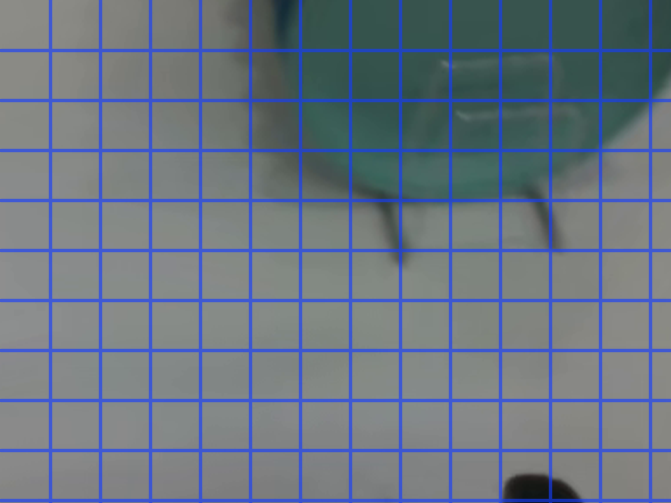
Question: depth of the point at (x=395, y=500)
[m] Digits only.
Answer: 0.463

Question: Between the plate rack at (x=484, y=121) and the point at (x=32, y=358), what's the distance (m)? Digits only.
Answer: 0.250

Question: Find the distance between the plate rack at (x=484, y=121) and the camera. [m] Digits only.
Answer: 0.535

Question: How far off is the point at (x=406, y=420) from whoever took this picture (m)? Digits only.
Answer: 0.491

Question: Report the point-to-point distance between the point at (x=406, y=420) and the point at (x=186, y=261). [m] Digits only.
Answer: 0.147

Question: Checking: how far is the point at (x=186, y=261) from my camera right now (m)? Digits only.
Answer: 0.554

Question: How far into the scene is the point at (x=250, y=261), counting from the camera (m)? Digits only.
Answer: 0.555

